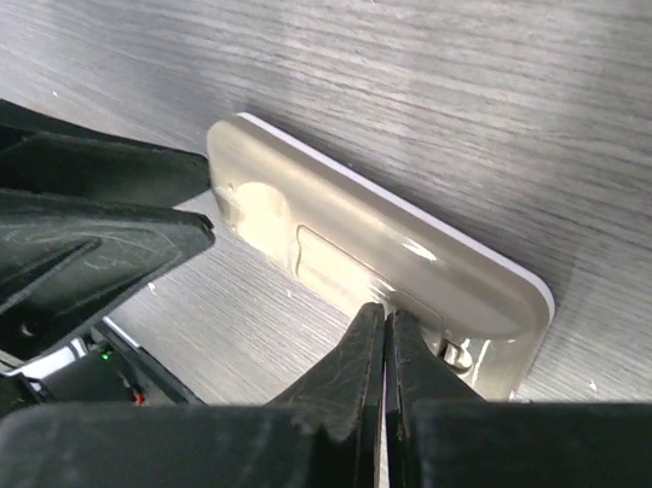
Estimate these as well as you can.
In three-dimensional space, how far apart are the surface at (578,48) and the surface at (34,97)? Roughly is fine.
Answer: I'd say 352mm.
How far off is the surface at (34,97) from whoever took this picture? Roughly is fine.
Answer: Looks like 360mm.
Give the depth of the surface at (362,209) relative to the camera. Roughly is fine.
Answer: About 150mm from the camera.
What's the range from the camera to the surface at (341,369)? Roughly is fine.
Answer: 95mm from the camera.
